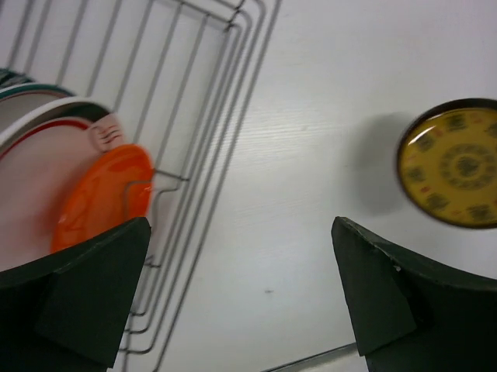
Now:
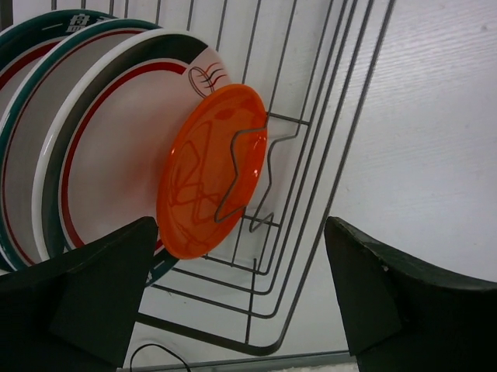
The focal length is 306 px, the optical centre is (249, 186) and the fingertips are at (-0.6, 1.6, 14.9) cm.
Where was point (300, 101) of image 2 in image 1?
[181, 163]
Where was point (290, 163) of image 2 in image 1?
[171, 212]
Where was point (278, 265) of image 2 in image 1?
[155, 305]
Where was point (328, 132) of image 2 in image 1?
[202, 188]
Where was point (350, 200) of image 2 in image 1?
[217, 245]
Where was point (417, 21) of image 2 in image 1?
[265, 117]
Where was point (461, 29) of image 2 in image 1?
[292, 127]
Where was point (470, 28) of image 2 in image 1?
[297, 127]
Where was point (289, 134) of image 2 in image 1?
[171, 187]
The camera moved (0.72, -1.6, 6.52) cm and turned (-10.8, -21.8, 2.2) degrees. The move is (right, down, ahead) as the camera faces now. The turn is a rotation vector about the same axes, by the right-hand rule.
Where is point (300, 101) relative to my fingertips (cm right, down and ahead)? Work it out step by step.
Same point in image 1: (181, 163)
Lens distortion: small
Corrected for the turn = (181, 163) rotated by (10.8, 21.8, -2.2) degrees = (297, 104)
Disparity in x = 297 − 300 = -3 px, too small to triangulate
Estimated depth ≈ 29.0 cm
Right of the camera = (x − centre x) × depth ÷ focal length = (300 − 249) × 29.0 ÷ 306 = 4.8 cm
Down from the camera = (y − centre y) × depth ÷ focal length = (101 − 186) × 29.0 ÷ 306 = -8.1 cm
From the fingertips = (right, down, depth) − fingertips = (4.8, -8.1, 29.0) − (-0.6, 1.6, 14.9) = (5.4, -9.7, 14.1) cm
Would closing now pinch that exact spot? no
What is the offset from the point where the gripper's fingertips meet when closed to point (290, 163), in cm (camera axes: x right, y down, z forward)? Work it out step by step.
Same point in image 1: (171, 212)
Lens distortion: small, but the shift is too small to rely on once the turn is undone
Estimated depth ≈ 30.9 cm
Right of the camera = (x − centre x) × depth ÷ focal length = (290 − 249) × 30.9 ÷ 306 = 4.1 cm
Down from the camera = (y − centre y) × depth ÷ focal length = (163 − 186) × 30.9 ÷ 306 = -2.3 cm
From the fingertips = (right, down, depth) − fingertips = (4.1, -2.3, 30.9) − (-0.6, 1.6, 14.9) = (4.7, -3.9, 16.0) cm
Would closing now pinch that exact spot? no
